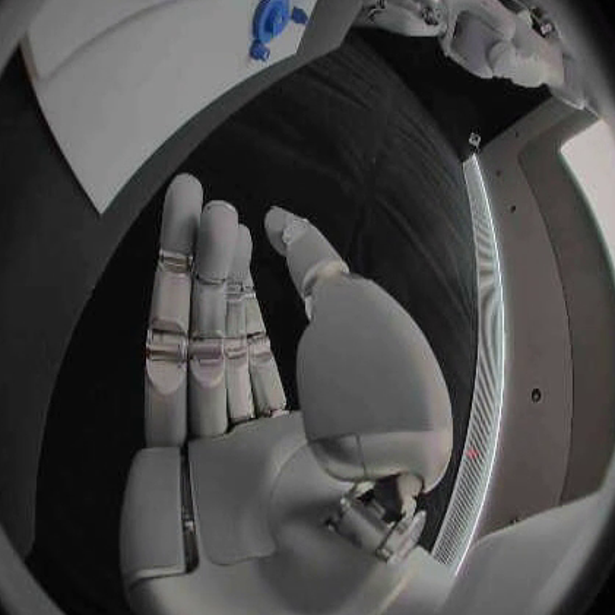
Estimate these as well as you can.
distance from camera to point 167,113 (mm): 115
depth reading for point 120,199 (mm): 122
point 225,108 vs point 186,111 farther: point 225,108
